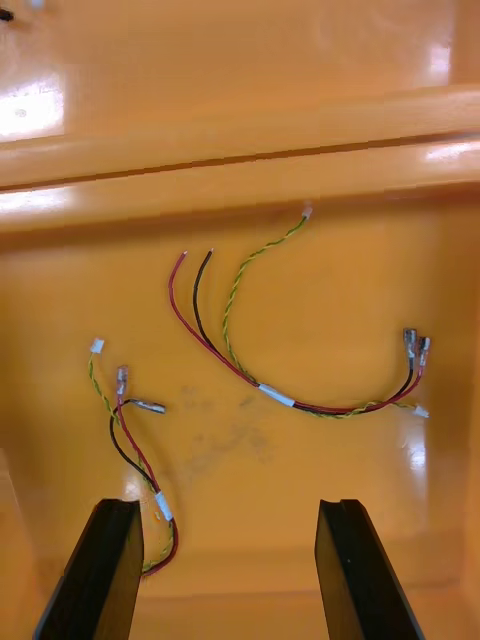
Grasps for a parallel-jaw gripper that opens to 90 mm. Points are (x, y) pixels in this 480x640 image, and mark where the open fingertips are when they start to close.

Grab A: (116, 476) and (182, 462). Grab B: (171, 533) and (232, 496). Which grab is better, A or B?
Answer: A

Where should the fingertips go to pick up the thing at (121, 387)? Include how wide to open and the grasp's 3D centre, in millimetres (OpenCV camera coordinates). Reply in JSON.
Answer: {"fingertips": [[118, 484], [177, 441]], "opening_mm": 51, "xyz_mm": [-53, 91, 250]}

